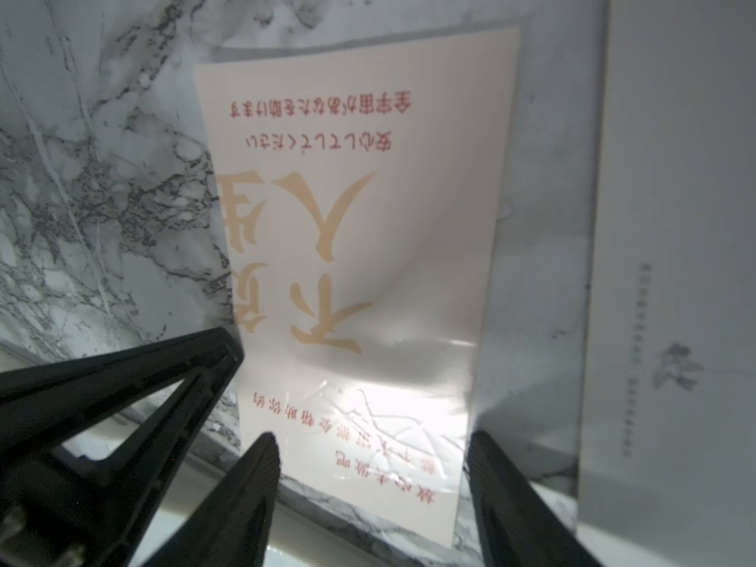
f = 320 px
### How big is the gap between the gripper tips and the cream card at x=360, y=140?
approx 8.7 centimeters

